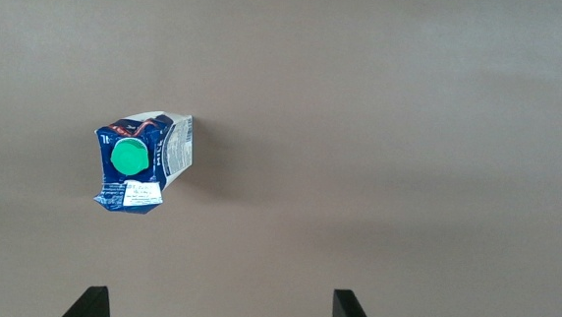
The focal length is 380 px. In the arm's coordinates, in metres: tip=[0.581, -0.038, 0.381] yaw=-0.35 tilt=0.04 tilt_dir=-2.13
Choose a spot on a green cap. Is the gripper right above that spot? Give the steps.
Green cap: pixel (131, 158)
Where the gripper would land: (241, 160)
Error right in the image ~ -0.093 m
Error up in the image ~ 0.035 m
Image right, in the arm's axes = (cos(yaw), sin(yaw)) = (cos(-0.35), sin(-0.35)) = (0.939, -0.343)
Image up, in the arm's axes = (-sin(yaw), cos(yaw)) = (0.343, 0.939)
Move = error right * image right + error up * image up = -0.093 * (0.939, -0.343) + 0.035 * (0.343, 0.939) = (-0.075, 0.065) m
New position = tip + move = (0.581, -0.038) + (-0.075, 0.065) = (0.506, 0.027) m
Distance to move = sqrt((-0.075)**2 + 0.065**2) = 0.099 m
Lined up (within 0.02 m)? 0.099 >= 0.02, so no
